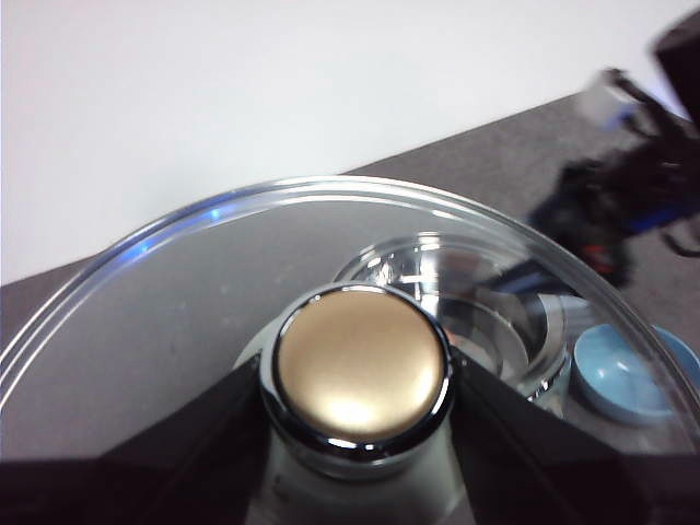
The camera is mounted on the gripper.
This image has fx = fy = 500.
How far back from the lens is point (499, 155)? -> 0.95 metres.
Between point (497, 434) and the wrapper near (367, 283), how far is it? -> Not in frame.
